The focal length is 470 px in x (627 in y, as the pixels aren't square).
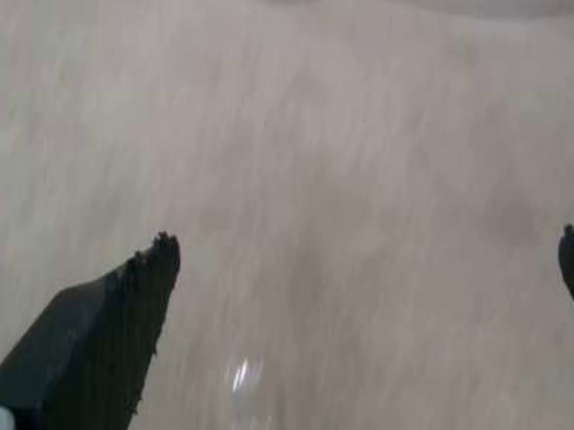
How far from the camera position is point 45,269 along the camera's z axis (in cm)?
51.7

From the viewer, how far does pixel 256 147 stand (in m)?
0.617

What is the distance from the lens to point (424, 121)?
0.629 metres

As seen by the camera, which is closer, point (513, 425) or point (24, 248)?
point (513, 425)

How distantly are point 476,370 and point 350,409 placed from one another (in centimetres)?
11.8

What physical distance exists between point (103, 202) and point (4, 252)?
0.105 meters

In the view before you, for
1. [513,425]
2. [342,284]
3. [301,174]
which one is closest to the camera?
[513,425]

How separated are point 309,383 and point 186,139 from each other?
32.7 centimetres

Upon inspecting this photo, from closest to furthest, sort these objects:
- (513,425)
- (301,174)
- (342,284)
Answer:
1. (513,425)
2. (342,284)
3. (301,174)

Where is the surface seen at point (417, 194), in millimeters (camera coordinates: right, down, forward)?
(155, -19, 547)

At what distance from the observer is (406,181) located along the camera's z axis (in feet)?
1.838

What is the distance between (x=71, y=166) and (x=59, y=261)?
127 mm

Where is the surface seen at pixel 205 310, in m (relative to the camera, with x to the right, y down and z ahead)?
(-0.079, 0.071, 0.469)

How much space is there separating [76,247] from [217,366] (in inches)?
8.14

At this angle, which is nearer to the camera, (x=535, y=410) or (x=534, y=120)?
(x=535, y=410)

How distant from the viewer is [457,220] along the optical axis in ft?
1.696

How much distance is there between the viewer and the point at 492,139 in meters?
0.601

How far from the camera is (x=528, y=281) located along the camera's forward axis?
459mm

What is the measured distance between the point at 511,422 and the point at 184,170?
42.3 centimetres

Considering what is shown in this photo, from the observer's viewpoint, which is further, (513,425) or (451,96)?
(451,96)

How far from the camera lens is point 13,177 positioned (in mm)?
608

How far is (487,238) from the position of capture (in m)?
0.498

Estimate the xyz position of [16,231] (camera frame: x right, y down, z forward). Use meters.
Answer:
(-0.296, 0.015, 0.553)
